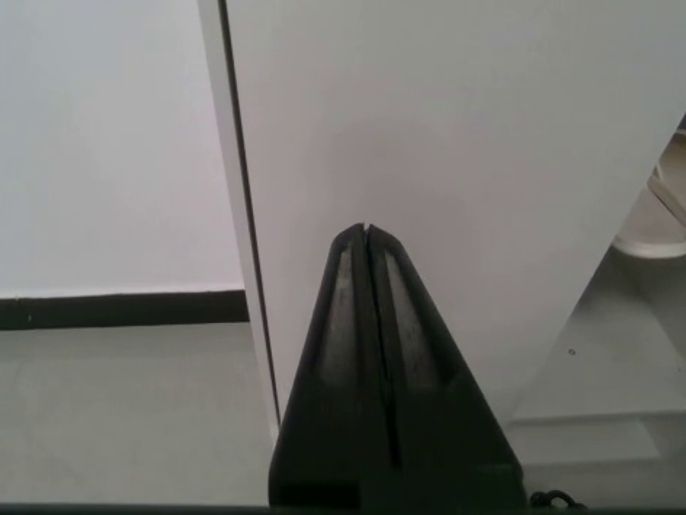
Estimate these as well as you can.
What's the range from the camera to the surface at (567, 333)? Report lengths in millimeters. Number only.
566

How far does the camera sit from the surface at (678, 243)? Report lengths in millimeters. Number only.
365

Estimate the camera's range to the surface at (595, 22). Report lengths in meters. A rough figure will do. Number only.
0.21

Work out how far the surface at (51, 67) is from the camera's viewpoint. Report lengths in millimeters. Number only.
452

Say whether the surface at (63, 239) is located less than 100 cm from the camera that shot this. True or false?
true

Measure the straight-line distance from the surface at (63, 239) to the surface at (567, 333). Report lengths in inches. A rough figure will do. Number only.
25

